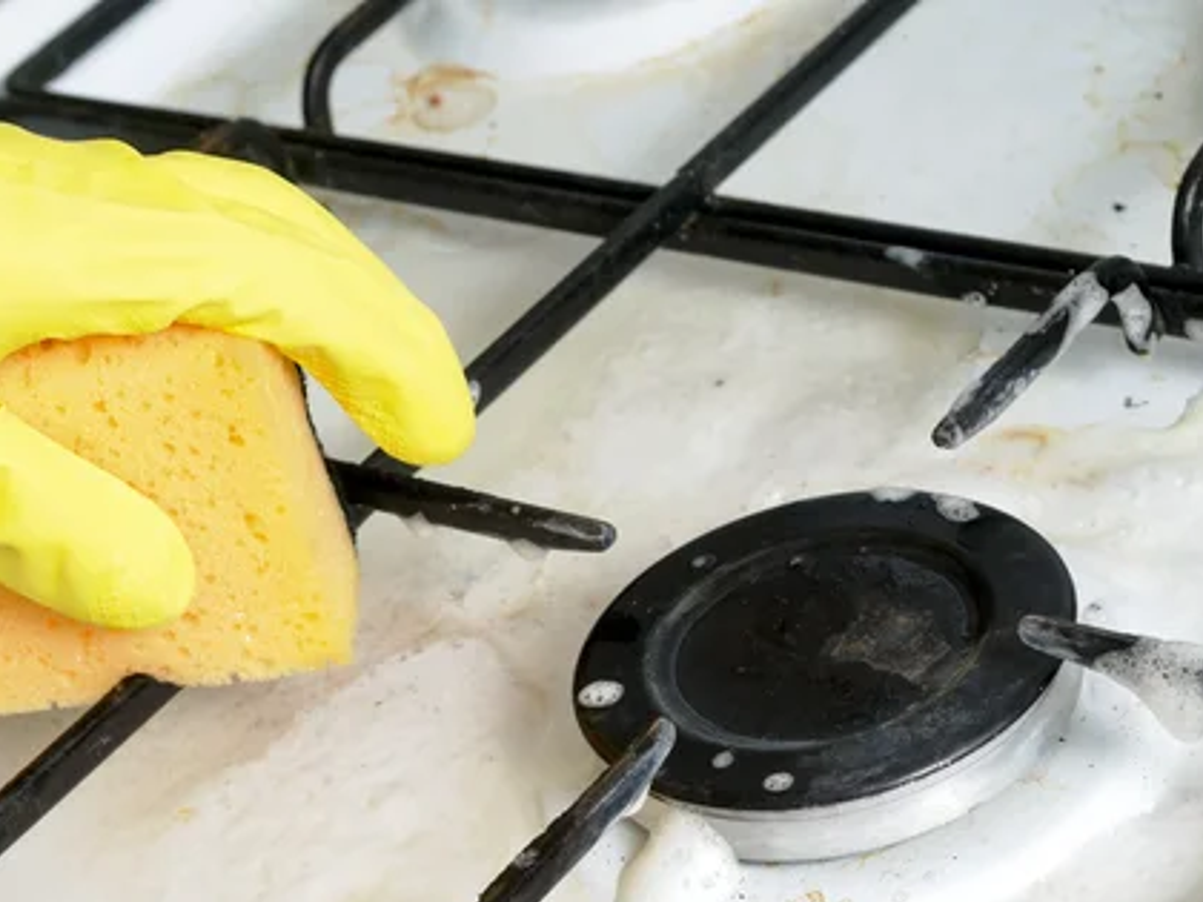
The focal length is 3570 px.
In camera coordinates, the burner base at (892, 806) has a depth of 61.1 centimeters.
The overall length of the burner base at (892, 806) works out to 7.7 centimeters.
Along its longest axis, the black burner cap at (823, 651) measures 9.1 centimeters.
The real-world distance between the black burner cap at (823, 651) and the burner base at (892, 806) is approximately 4.1 centimeters.
